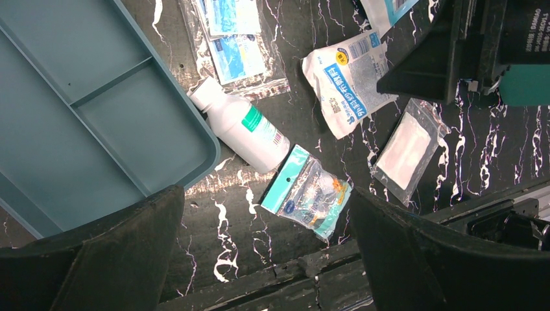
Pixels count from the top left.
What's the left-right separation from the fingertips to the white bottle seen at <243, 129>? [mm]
21 millimeters left
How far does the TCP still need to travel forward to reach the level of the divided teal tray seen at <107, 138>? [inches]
about 3.4 inches
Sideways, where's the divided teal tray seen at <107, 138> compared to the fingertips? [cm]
14.0 centimeters left
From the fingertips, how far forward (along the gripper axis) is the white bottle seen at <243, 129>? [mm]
about 96 millimeters
